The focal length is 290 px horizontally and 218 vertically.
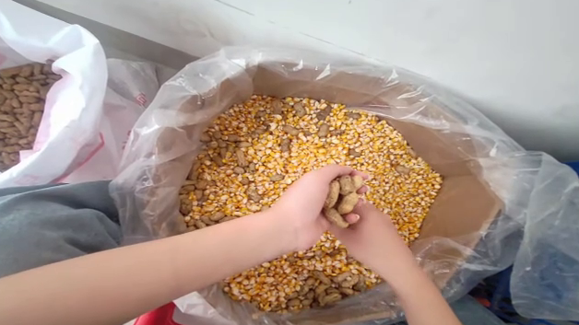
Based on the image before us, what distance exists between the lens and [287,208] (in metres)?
0.208

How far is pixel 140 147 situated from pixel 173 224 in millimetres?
131

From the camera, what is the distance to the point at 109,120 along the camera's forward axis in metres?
0.522

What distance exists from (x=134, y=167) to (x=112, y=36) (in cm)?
44.9

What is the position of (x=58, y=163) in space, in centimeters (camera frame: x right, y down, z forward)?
(-27.2, 0.2, 32.9)

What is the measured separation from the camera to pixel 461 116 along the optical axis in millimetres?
415

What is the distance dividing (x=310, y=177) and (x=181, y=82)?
0.233 m

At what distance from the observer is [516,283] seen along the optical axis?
32.7 cm

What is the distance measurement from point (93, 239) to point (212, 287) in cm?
19.2

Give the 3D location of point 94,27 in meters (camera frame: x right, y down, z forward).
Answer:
(-0.373, -0.339, 0.570)

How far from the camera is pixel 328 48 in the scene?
0.415 meters

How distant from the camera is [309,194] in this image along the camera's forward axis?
0.219 meters

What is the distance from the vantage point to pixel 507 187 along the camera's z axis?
395 mm

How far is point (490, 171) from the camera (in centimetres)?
41.0

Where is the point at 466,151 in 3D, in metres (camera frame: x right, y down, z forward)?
(0.257, -0.019, 0.442)

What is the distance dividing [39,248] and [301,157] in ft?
1.150

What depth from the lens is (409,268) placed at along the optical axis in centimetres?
24.6

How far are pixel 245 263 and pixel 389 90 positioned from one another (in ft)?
1.213
